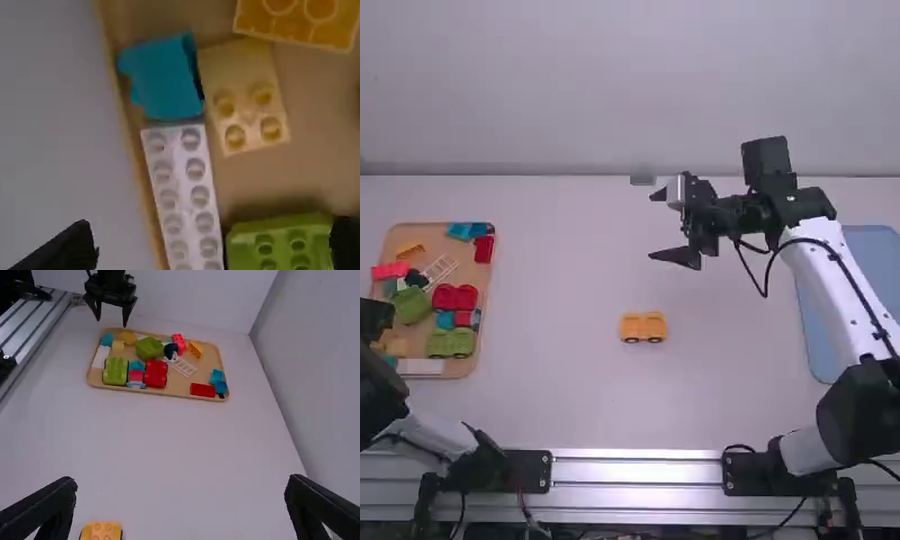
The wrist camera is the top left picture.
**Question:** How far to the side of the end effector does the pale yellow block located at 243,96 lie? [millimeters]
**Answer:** Roughly 13 mm right.

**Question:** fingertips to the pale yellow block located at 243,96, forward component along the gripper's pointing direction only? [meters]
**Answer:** Looks like 0.073 m.

